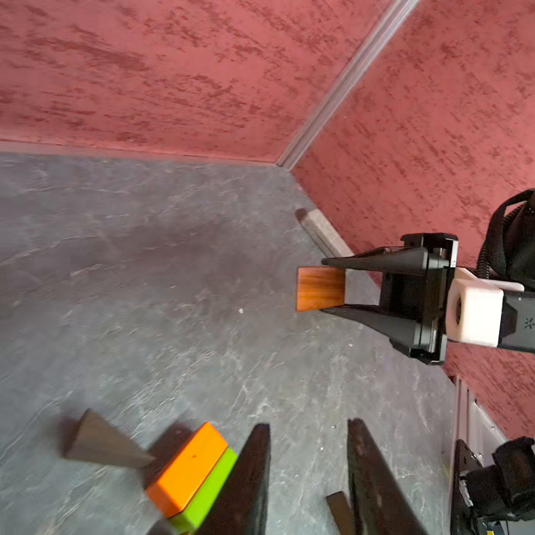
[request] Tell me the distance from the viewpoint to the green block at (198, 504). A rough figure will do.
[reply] Somewhere near 10 inches.
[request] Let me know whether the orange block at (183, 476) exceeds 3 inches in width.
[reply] no
